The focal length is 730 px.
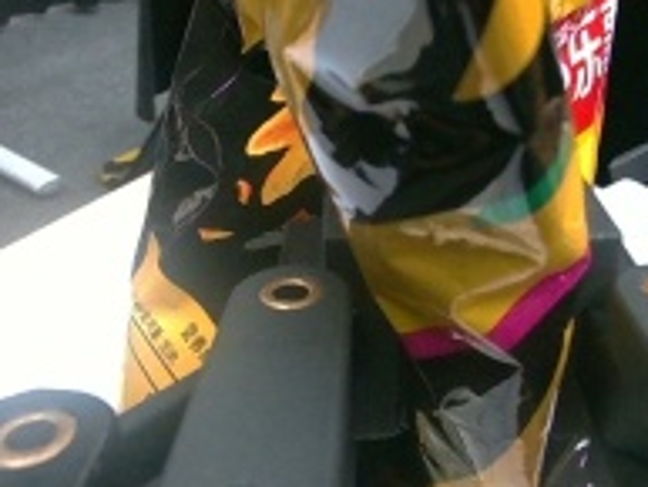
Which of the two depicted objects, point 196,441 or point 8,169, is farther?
point 8,169

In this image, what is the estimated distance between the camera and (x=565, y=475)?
0.093m

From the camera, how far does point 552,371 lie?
84mm

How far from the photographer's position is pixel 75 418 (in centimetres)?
6.7

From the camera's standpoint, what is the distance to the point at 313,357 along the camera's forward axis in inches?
2.77

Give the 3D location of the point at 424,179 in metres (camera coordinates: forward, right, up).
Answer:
(0.070, 0.010, 0.006)

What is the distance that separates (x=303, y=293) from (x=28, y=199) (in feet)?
5.748

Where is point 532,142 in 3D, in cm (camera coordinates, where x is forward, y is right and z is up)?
(6.6, 1.9, 0.9)

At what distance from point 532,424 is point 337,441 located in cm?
3.6

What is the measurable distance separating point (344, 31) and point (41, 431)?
0.043m

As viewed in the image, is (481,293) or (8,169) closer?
(481,293)

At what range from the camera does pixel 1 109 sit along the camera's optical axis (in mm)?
2013

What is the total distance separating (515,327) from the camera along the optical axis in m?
0.079

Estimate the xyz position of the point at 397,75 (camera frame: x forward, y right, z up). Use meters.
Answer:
(0.064, 0.007, 0.015)

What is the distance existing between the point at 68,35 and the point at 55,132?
682mm

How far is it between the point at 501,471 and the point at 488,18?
5.9 centimetres

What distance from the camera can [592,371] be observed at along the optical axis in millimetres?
83

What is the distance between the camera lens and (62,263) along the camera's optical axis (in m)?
0.509

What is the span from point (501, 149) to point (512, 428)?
3.8 centimetres

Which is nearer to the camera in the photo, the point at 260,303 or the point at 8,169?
the point at 260,303

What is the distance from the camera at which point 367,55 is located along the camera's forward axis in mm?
64
